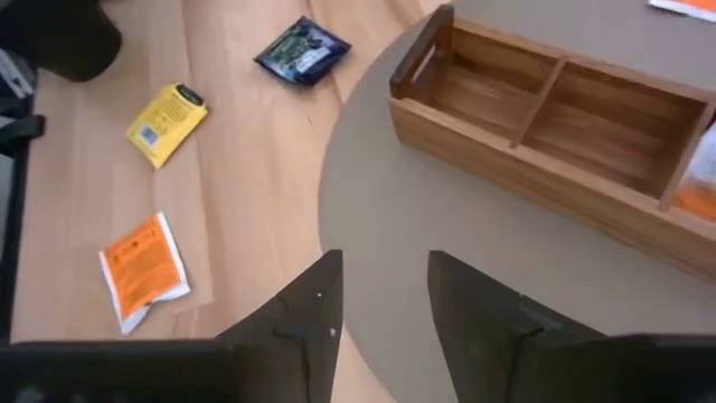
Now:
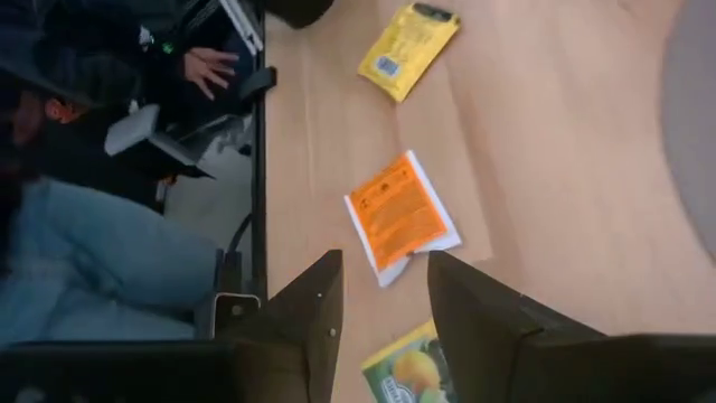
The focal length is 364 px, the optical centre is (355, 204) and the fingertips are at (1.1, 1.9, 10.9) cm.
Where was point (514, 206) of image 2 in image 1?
[230, 261]
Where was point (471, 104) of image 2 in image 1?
[211, 177]
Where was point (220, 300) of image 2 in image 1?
out of view
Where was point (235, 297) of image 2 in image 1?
out of view
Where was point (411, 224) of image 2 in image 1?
[153, 277]
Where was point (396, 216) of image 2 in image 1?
[142, 270]
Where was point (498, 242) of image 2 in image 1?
[218, 290]
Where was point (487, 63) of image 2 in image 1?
[225, 145]
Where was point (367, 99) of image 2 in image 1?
[131, 162]
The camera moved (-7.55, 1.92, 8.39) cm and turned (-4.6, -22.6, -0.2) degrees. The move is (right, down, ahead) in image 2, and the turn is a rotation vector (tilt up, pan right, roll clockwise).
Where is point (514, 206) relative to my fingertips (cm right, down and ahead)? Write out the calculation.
Same point in image 1: (230, 261)
Lens distortion: small
Without the rotation = (230, 261) rotated by (4.6, 22.6, 0.2) degrees = (379, 229)
Shift in x = 379 − 514 = -135 px
Pixels from centre = 379 − 355 = 24 px
Depth = (focal length × move right − pixels from centre × move ahead) / shift = (364 × (-7.55) − 24 × 8.39) / (-135) = (-2748.2 − 201.36) / (-135) = -2949.56 / (-135) = 21.8 cm
Right of the camera = (x − centre x) × depth / focal length = (514 − 355) × 21.8 / 364 = 9.5 cm
Down from the camera = (y − centre y) × depth / focal length = (206 − 204) × 21.8 / 364 = 0.1 cm
From the fingertips = (right, down, depth) − fingertips = (9.5, 0.1, 21.8) − (1.1, 1.9, 10.9) = (8.4, -1.8, 10.9) cm
Between the fingers? no
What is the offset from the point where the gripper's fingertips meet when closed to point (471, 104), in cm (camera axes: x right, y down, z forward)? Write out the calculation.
Same point in image 1: (211, 177)
Lens distortion: small
Without the rotation = (211, 177) rotated by (4.6, 22.6, 0.2) degrees = (361, 150)
Shift in x = 361 − 471 = -110 px
Pixels from centre = 361 − 355 = 6 px
Depth = (focal length × move right − pixels from centre × move ahead) / shift = (364 × (-7.55) − 6 × 8.39) / (-110) = (-2748.2 − 50.34) / (-110) = -2798.54 / (-110) = 25.4 cm
Right of the camera = (x − centre x) × depth / focal length = (471 − 355) × 25.4 / 364 = 8.1 cm
Down from the camera = (y − centre y) × depth / focal length = (104 − 204) × 25.4 / 364 = -7.0 cm
From the fingertips = (right, down, depth) − fingertips = (8.1, -7.0, 25.4) − (1.1, 1.9, 10.9) = (7.0, -8.9, 14.5) cm
Between the fingers? no
